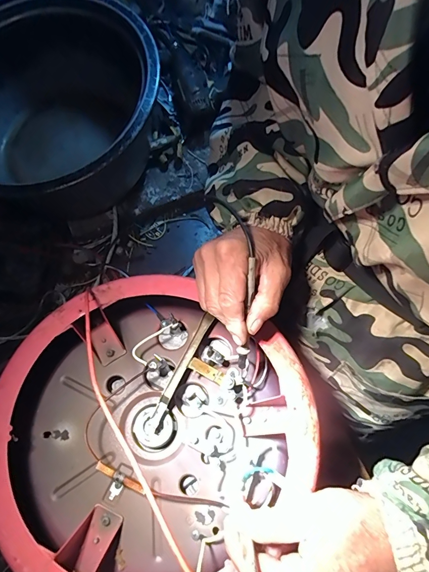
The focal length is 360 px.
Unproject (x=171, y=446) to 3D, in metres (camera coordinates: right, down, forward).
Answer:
(-0.046, 0.169, 0.358)

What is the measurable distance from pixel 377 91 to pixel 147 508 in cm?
37.9

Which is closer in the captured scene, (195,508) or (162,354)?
(195,508)

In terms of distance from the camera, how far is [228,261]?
0.31m

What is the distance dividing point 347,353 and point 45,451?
0.34 metres

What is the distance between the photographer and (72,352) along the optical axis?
39.8 centimetres

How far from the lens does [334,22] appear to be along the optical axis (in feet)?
0.71

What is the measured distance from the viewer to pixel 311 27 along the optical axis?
0.765 ft

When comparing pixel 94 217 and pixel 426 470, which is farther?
pixel 94 217

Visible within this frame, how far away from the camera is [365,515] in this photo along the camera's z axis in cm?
23.8

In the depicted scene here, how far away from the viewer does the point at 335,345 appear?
399mm

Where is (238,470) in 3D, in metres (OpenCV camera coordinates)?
(0.023, 0.184, 0.343)

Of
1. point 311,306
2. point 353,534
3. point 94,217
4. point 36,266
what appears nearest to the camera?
point 353,534

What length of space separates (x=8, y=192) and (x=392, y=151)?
1.545 ft

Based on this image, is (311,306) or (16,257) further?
(16,257)

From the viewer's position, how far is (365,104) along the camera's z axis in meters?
0.21

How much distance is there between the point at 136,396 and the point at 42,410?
103 millimetres

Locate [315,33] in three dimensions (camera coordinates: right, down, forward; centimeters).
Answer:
(6.0, -15.2, 23.1)

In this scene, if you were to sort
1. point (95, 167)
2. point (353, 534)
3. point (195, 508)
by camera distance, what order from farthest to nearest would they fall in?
point (95, 167) → point (195, 508) → point (353, 534)

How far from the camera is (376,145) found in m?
0.22

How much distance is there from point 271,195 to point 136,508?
330mm

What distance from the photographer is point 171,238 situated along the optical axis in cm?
66.3
